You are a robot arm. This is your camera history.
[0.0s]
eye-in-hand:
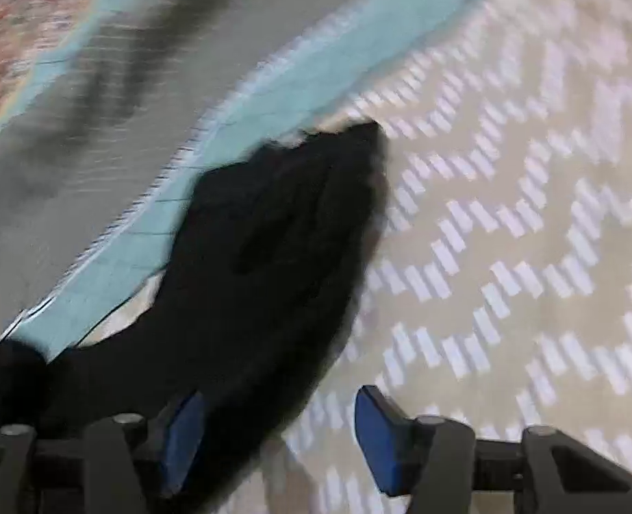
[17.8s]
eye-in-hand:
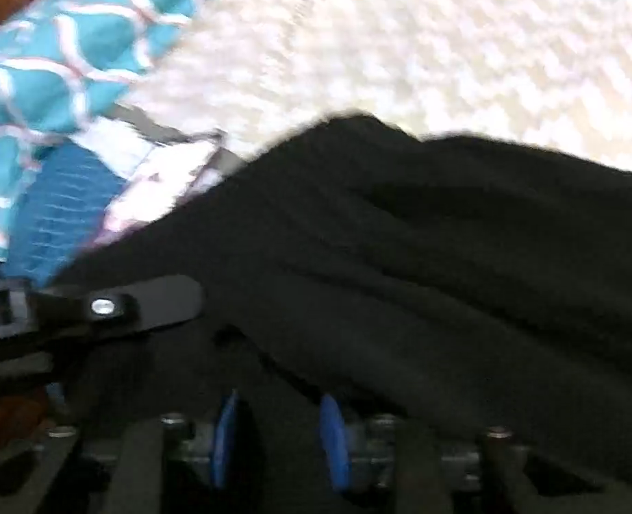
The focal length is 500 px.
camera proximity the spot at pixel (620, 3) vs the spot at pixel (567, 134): spot at pixel (567, 134)
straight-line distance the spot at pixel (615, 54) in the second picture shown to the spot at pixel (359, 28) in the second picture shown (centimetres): 22
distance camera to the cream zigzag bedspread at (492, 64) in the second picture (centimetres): 30
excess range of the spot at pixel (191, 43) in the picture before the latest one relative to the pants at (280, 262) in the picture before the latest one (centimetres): 23
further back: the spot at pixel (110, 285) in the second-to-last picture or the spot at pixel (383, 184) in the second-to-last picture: spot at pixel (110, 285) in the second-to-last picture
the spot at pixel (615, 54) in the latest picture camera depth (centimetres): 25
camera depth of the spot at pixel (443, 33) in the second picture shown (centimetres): 34
